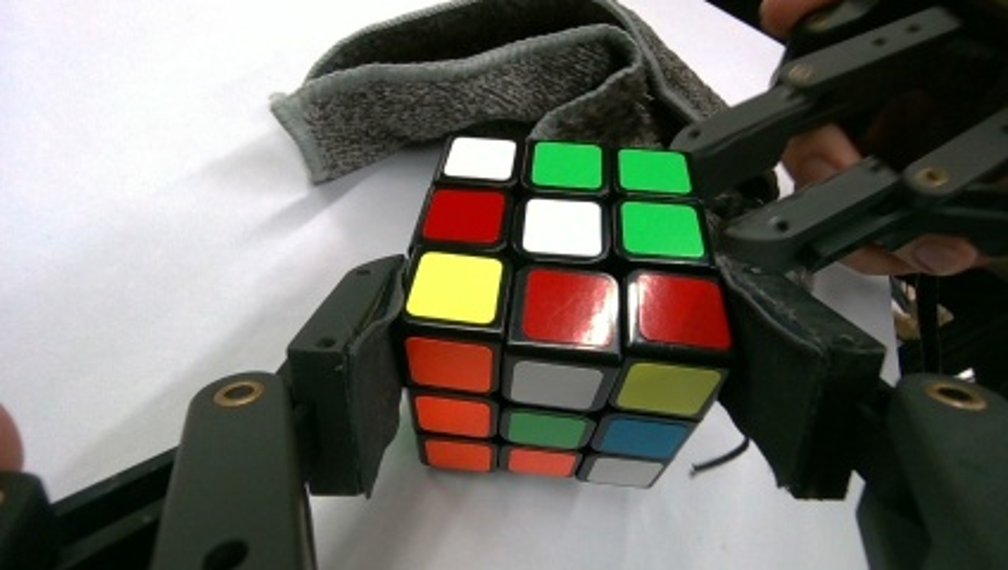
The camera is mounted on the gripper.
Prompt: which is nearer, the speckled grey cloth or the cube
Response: The cube.

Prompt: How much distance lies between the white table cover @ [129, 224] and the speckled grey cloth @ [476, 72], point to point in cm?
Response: 10.7 cm.

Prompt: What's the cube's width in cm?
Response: 5.2 cm.

